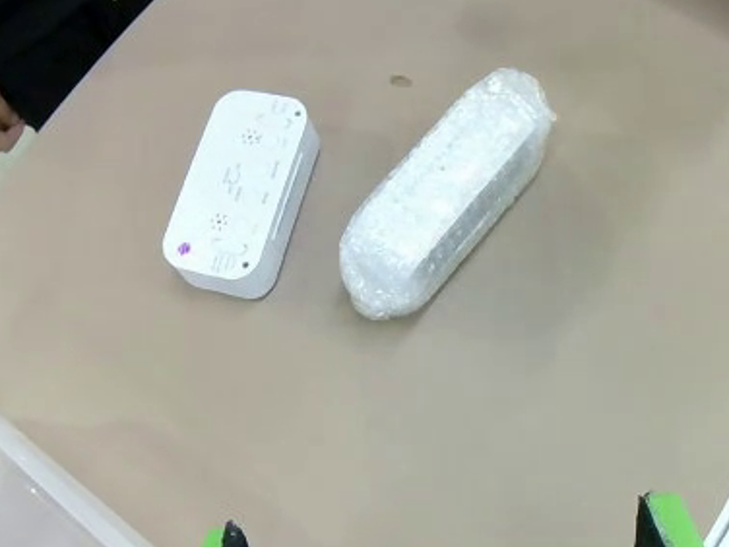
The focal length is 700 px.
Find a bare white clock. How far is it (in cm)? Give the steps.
Position in the image: (241, 194)
Edges: (186, 173), (296, 209)
Apparent size = √((296 - 186)² + (209 - 173)²) = 116 px
Physical size ≈ 8.0 cm
Depth = focal length · physical size / apparent size = 700 · 8.0 / 116 = 48.3 cm
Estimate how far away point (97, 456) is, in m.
0.457
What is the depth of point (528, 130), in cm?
41.3
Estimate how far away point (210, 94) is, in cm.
52.0
